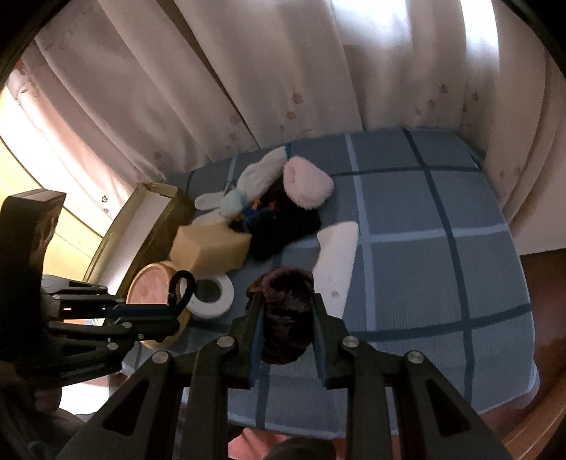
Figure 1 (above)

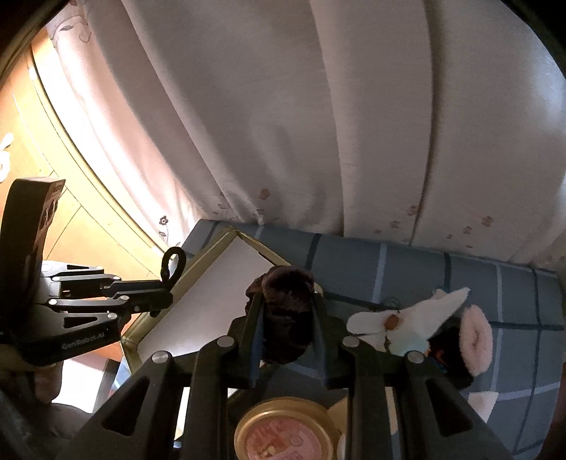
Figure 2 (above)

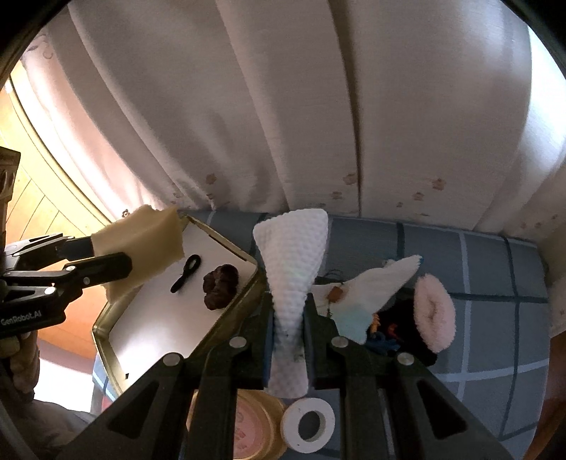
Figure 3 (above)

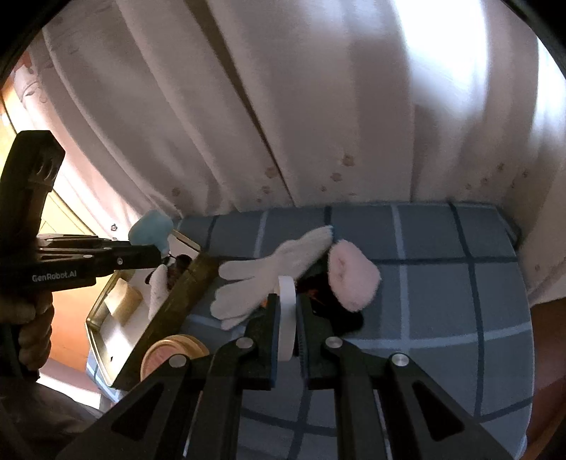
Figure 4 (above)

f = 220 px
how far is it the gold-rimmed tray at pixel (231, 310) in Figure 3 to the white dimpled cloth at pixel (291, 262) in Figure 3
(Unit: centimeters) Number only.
14.7

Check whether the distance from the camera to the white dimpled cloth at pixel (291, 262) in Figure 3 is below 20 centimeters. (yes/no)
yes

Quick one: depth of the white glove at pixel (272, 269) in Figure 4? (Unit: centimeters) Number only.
26.7

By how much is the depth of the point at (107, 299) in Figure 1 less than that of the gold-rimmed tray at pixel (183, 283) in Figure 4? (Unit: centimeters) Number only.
14.3

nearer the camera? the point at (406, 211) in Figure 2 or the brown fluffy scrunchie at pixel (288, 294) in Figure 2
brown fluffy scrunchie at pixel (288, 294) in Figure 2

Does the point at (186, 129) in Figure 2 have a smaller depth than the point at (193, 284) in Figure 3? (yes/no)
yes

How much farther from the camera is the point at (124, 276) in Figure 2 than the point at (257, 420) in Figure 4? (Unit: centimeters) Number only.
77.7

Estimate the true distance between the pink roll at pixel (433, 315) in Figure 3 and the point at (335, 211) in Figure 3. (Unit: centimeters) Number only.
19.4

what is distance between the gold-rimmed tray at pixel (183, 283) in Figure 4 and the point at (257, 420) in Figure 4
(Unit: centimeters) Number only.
20.4

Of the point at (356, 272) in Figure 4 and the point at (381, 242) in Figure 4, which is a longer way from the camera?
point at (381, 242) in Figure 4

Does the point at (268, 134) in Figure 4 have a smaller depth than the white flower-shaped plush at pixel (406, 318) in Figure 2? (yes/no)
no

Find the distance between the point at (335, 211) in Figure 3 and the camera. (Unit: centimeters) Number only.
30.7

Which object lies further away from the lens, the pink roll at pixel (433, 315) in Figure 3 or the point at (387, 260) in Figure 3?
point at (387, 260) in Figure 3

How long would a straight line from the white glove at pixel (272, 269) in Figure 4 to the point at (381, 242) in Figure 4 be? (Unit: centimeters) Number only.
14.9

